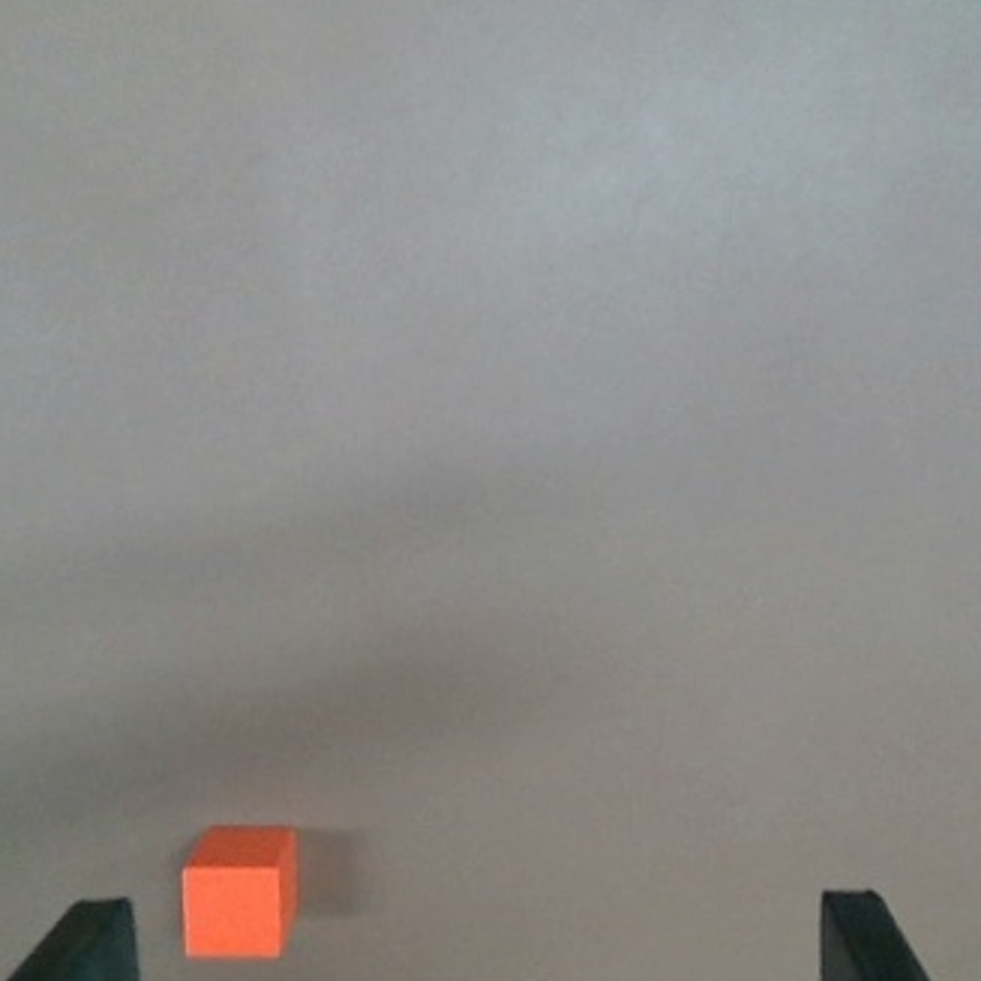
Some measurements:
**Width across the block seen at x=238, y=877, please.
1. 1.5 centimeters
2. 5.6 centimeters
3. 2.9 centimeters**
2. 5.6 centimeters

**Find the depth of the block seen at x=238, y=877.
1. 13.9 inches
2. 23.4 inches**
2. 23.4 inches

